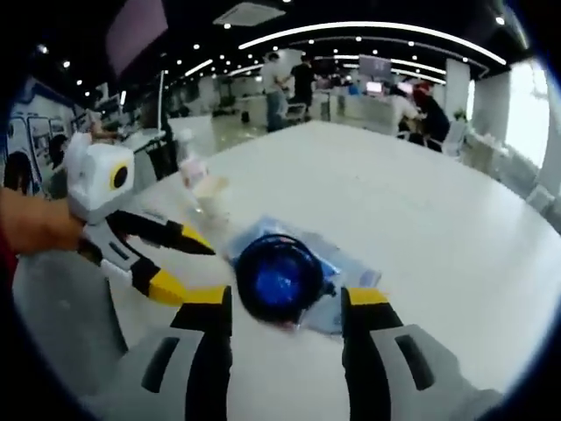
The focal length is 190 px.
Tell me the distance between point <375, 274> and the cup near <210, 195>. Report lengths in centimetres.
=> ~27.6 centimetres
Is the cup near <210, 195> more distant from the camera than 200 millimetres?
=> yes
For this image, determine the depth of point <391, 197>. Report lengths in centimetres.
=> It's 38.1 centimetres away.
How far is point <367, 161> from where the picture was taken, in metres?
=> 0.547 metres or so.
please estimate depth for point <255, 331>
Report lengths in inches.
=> Looks like 7.2 inches.
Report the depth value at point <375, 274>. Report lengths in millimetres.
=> Around 215 millimetres.
